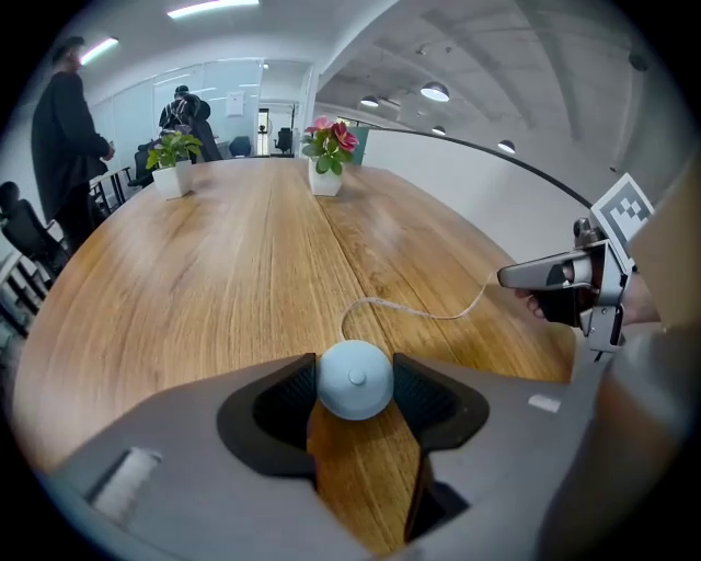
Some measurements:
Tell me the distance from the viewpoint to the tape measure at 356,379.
84 millimeters
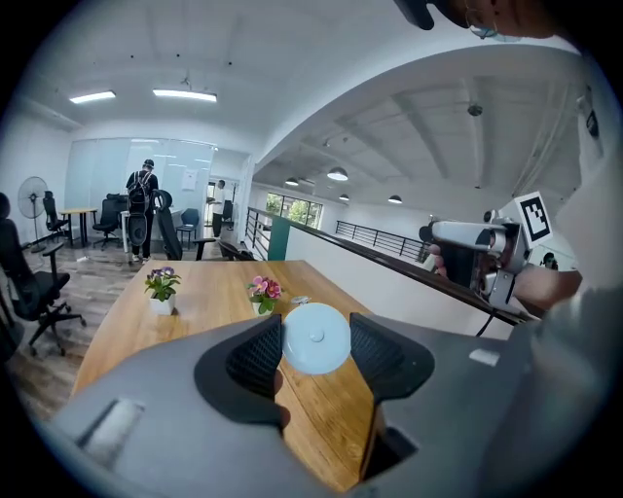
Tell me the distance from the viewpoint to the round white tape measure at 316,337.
88 millimeters
